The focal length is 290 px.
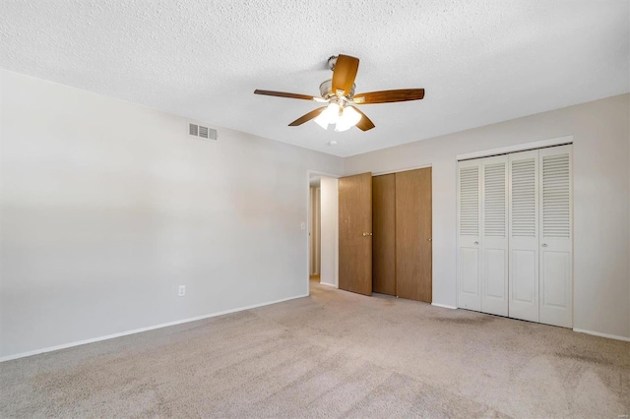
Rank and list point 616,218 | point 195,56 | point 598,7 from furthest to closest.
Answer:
point 616,218
point 195,56
point 598,7

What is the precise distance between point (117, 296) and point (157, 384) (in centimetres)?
127

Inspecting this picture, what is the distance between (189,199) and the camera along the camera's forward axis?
3396 millimetres

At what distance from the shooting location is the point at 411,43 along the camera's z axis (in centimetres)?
202

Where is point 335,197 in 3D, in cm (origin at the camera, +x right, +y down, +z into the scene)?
(38, -23, 540)

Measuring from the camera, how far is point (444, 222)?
406 centimetres

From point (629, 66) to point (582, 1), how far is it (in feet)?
3.98

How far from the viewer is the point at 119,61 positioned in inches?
89.2

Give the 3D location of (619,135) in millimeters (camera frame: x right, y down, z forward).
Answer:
(2959, -722, 2818)

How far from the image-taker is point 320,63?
224 cm

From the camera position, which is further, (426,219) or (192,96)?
(426,219)

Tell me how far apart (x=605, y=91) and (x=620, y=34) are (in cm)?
112

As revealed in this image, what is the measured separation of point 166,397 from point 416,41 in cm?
290

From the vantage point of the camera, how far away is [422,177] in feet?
14.3

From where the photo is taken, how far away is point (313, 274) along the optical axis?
659 cm

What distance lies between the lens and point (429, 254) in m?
4.22

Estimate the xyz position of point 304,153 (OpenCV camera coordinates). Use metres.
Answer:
(-0.17, -0.90, 4.68)

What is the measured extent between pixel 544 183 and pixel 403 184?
1767 millimetres

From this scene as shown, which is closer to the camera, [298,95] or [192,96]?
[298,95]

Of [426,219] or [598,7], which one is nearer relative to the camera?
[598,7]

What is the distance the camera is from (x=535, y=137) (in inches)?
130

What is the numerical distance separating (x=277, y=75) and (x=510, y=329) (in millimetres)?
3453

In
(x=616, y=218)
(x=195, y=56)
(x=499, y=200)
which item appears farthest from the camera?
(x=499, y=200)
